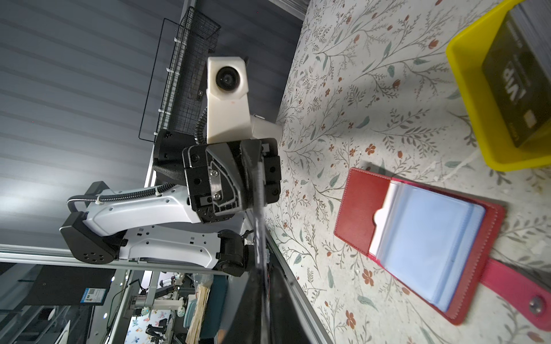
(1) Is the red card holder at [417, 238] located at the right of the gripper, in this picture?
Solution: yes
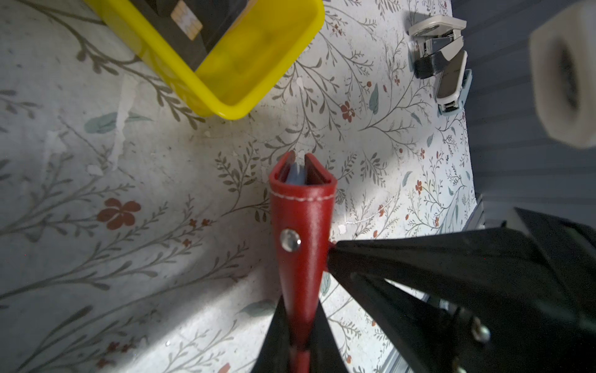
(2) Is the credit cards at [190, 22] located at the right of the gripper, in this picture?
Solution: no
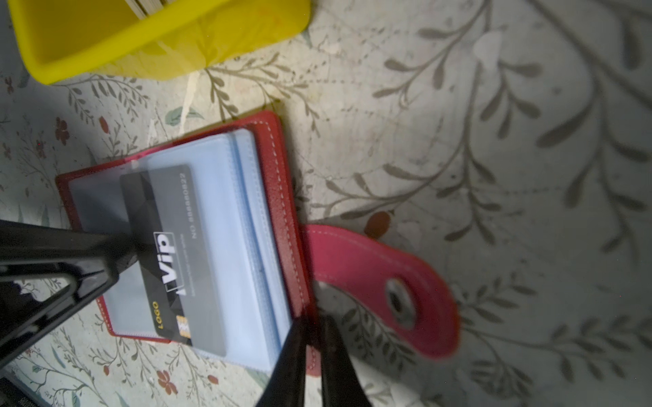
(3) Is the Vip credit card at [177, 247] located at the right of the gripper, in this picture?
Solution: no
